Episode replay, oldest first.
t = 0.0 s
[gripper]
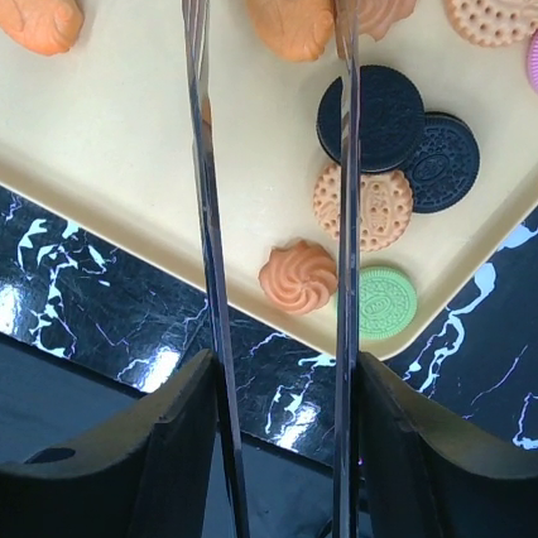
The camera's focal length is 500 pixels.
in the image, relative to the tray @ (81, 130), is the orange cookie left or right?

right

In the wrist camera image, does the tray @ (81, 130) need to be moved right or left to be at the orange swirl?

right

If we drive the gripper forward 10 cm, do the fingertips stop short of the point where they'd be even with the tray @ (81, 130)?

yep

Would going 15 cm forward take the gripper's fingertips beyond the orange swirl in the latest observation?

yep

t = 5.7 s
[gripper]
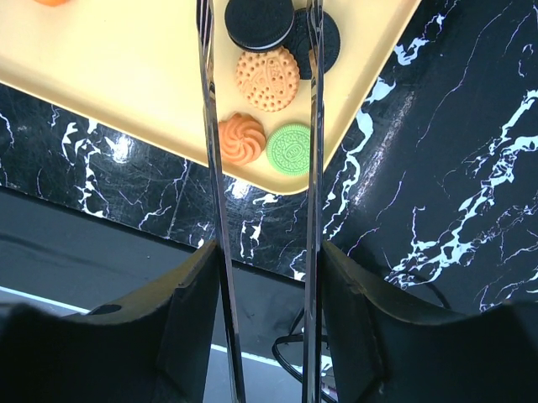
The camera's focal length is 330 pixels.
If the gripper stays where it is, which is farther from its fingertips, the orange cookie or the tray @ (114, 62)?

the tray

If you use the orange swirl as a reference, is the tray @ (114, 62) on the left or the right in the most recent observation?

left

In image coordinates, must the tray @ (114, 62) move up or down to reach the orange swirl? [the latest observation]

down

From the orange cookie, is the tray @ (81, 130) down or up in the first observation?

down

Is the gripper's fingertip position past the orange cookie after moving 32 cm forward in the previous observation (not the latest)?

yep

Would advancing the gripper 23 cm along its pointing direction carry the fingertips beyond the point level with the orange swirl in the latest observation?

yep

